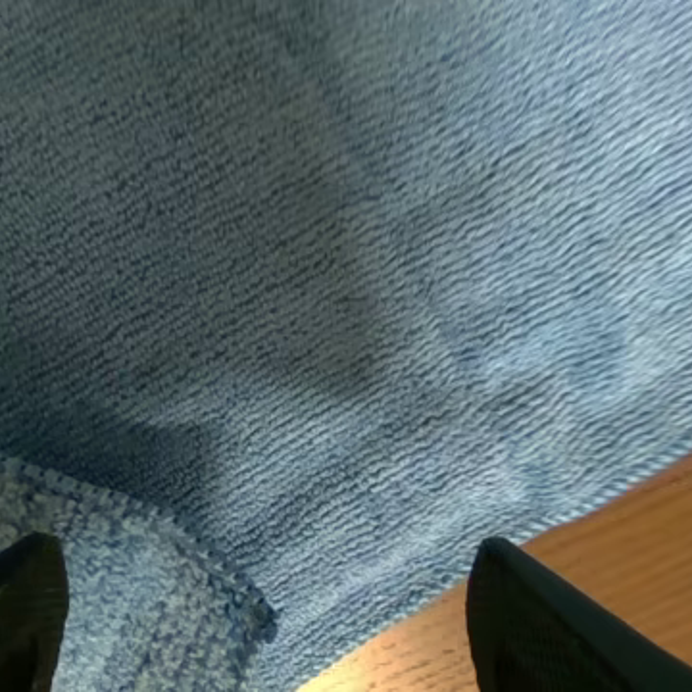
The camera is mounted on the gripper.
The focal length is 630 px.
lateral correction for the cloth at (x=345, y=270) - Right.
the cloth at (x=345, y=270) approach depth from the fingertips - 5 centimetres.
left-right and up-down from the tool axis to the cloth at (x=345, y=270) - Right: 2 centimetres; up: 3 centimetres.
